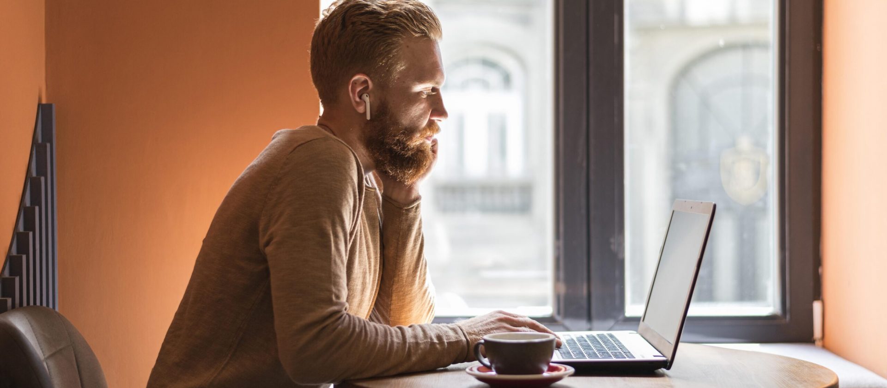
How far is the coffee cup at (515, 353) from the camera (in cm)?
99.0
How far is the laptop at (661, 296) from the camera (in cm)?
122.5
